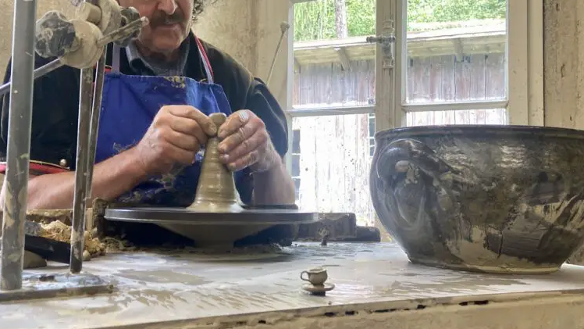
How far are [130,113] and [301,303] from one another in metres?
0.94

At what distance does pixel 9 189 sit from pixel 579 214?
0.63 meters

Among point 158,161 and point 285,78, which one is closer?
point 158,161

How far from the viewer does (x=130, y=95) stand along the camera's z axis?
4.28ft

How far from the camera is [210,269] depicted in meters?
0.70

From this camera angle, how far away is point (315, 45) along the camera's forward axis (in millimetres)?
2215

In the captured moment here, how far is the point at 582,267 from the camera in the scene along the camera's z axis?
0.79m

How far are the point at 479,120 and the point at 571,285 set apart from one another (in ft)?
4.44

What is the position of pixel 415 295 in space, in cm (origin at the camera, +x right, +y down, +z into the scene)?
(12, 12, 52)

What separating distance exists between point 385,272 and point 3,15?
1.47 metres

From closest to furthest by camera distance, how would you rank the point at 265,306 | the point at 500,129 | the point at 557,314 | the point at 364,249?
1. the point at 265,306
2. the point at 557,314
3. the point at 500,129
4. the point at 364,249

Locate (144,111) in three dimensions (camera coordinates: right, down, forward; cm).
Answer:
(-35, -13, 131)

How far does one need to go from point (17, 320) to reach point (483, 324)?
0.40 meters

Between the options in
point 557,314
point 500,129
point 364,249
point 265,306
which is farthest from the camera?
point 364,249

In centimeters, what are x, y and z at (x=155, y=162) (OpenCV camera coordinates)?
(-27, 0, 112)

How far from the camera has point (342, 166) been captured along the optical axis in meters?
2.16

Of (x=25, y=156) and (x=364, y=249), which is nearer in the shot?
(x=25, y=156)

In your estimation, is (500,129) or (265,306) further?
(500,129)

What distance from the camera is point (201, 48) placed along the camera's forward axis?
1594 millimetres

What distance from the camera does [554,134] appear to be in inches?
26.2

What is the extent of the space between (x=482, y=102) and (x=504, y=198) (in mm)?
1294

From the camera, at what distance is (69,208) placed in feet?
3.74

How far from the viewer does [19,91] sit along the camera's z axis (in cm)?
50
